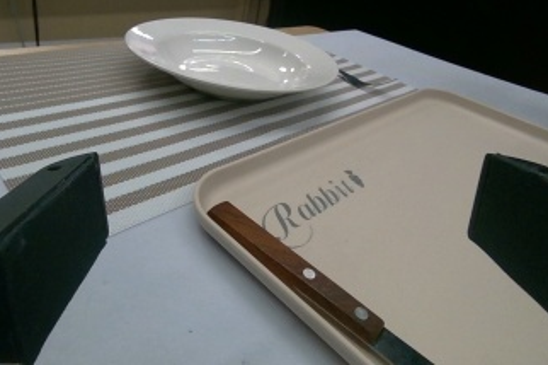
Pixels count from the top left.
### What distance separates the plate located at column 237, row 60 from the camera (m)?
approx. 0.428 metres

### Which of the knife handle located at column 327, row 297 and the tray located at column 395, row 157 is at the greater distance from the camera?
the tray

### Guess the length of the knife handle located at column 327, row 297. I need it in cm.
approx. 9.7 centimetres

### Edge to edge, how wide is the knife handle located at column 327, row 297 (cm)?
approx. 1.3 centimetres

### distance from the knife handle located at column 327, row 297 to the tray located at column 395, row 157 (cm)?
approx. 17.7 centimetres

